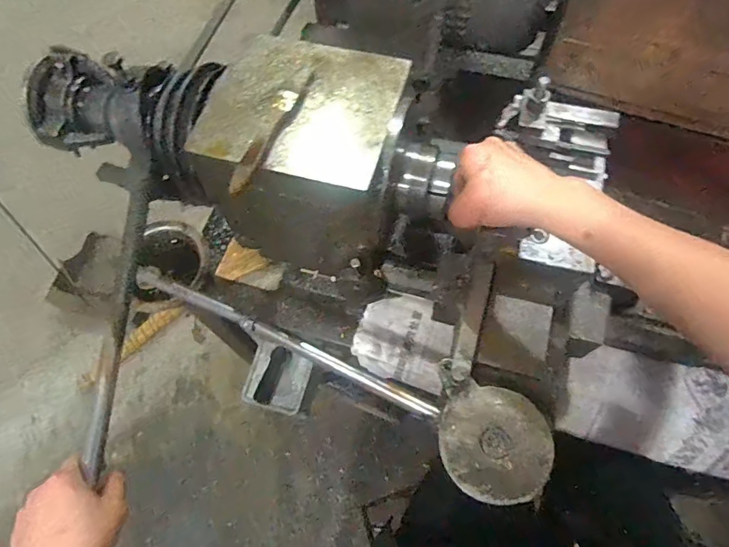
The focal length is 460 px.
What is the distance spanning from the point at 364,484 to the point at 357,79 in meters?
1.108

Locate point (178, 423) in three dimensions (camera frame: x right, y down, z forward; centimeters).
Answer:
(-52.8, 42.7, 131.9)

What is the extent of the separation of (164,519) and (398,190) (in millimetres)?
1177

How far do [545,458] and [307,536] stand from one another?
1.027 meters

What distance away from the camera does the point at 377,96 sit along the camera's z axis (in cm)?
44.0

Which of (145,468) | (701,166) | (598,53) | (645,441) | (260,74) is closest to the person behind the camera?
(260,74)

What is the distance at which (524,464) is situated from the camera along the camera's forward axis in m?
0.418

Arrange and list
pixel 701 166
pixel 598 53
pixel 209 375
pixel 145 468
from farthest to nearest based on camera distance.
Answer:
pixel 209 375 → pixel 145 468 → pixel 701 166 → pixel 598 53

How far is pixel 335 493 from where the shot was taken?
125.1cm

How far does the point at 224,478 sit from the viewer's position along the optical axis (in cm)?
128.8

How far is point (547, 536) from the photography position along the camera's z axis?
57.8 centimetres

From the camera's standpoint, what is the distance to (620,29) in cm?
49.1

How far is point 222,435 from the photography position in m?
1.333

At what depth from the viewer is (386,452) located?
1.303 metres

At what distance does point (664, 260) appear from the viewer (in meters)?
0.327

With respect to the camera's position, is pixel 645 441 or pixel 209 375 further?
pixel 209 375

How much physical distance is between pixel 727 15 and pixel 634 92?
107mm

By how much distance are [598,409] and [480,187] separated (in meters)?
0.373

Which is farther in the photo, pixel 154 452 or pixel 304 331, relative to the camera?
pixel 154 452

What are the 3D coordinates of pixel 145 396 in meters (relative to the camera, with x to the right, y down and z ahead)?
(-0.652, 0.365, 1.380)

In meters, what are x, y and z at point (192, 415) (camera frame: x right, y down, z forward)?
(-0.494, 0.408, 1.337)

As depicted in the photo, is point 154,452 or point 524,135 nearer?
point 524,135

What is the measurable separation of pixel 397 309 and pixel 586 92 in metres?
0.361
